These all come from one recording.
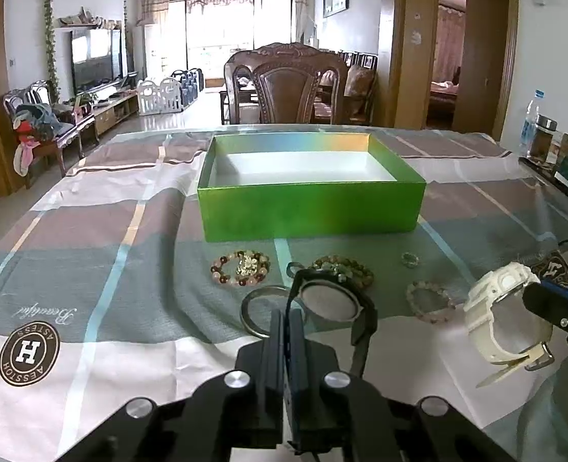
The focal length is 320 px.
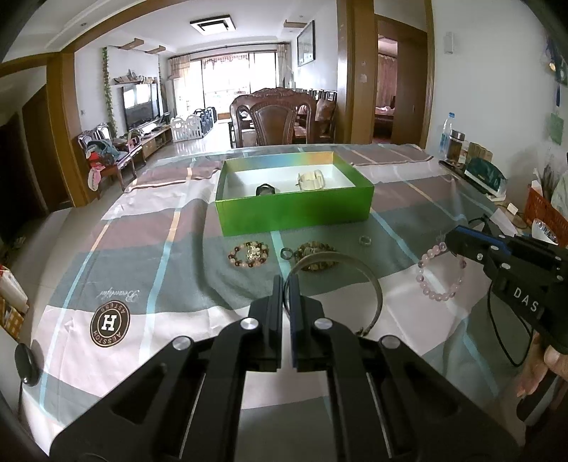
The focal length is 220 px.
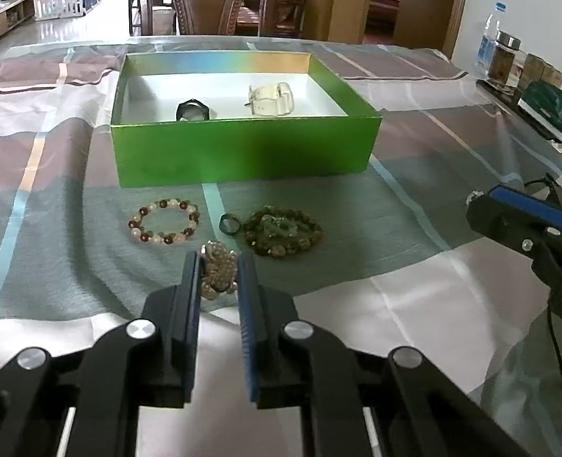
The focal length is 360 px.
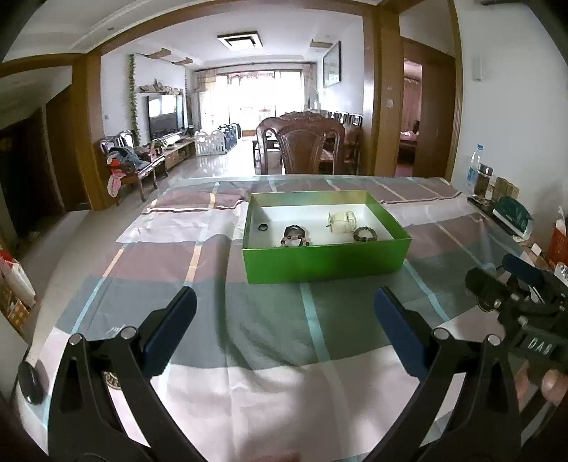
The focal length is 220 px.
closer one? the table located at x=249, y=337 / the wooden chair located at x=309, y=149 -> The table
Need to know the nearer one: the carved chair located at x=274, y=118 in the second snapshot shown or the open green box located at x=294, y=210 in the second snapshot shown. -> The open green box
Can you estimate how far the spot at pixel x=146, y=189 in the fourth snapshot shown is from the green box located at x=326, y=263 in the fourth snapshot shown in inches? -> 135 in
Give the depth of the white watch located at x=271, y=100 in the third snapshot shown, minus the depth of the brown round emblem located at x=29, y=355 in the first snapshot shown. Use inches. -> 10 in
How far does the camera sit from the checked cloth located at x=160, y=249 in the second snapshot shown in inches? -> 14 in
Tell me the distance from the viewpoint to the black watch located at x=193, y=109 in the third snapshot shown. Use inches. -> 16 in
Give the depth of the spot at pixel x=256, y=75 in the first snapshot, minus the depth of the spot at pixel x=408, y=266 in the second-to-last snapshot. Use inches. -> 28 in
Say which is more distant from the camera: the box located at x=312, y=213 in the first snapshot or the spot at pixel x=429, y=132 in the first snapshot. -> The spot at pixel x=429, y=132 in the first snapshot
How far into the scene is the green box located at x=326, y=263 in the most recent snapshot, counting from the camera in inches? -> 13 in
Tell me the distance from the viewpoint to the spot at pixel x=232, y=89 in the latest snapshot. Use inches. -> 196 in
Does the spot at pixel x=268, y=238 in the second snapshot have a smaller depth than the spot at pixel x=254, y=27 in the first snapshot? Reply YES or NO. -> YES
